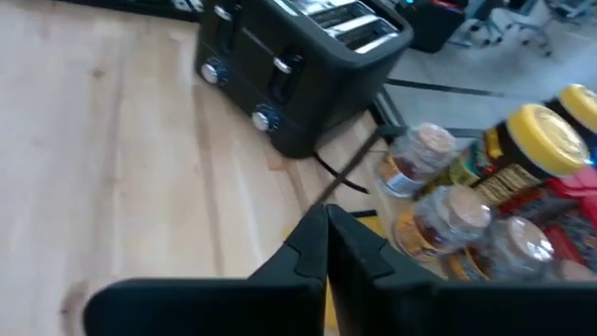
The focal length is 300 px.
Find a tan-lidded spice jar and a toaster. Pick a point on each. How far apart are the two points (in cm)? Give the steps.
Tan-lidded spice jar: pixel (446, 219), depth ~ 19.3 cm
Toaster: pixel (297, 56), depth ~ 33.9 cm
Difference in the image plane ~ 18.5 cm
Depth difference = 33.9 - 19.3 = 14.6 cm
Straight-line distance = sqrt(difference in the image plane**2 + depth difference**2) = sqrt(18.5**2 + 14.6**2) = 23.6 cm
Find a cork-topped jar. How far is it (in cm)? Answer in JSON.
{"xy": [510, 256], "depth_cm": 19.1}
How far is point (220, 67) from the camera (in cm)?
41.7
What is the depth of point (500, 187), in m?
0.20
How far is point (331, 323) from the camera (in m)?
0.32
